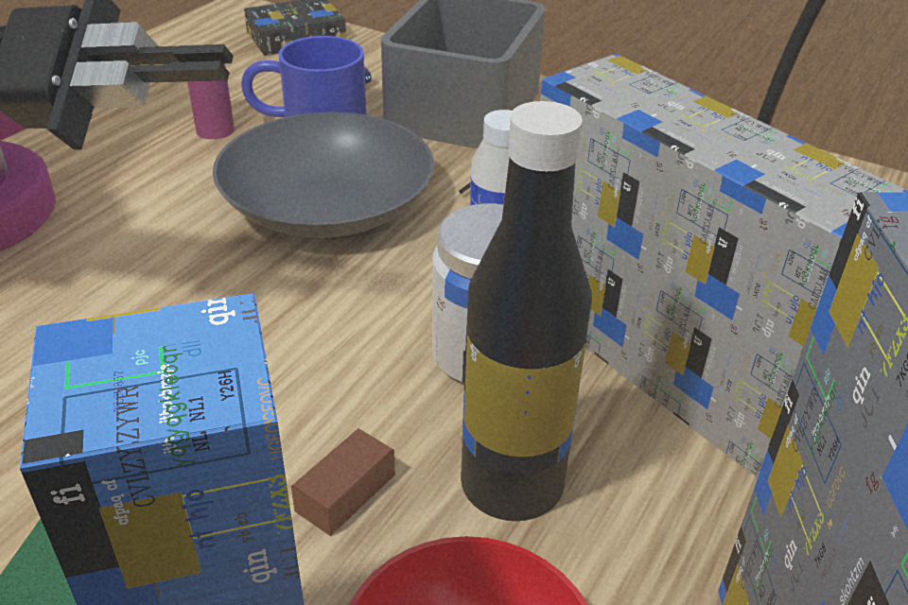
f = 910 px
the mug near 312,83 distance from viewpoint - 777 mm.
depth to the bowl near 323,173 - 778 mm.
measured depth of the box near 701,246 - 496 mm.
